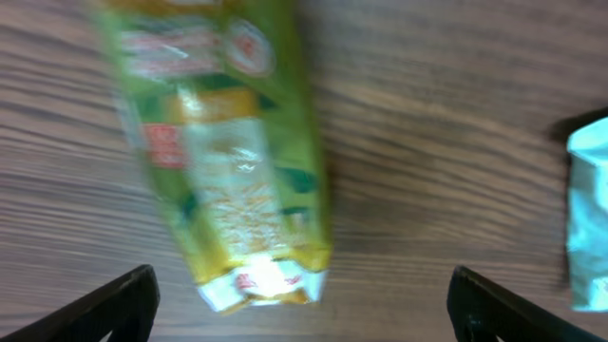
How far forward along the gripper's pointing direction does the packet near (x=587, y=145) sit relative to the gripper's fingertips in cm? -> ~6.4cm
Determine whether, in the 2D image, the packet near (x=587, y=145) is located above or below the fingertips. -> above
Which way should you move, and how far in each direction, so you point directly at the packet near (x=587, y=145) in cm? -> right 13.4cm; up 2.2cm
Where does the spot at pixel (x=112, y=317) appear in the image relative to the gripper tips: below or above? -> below
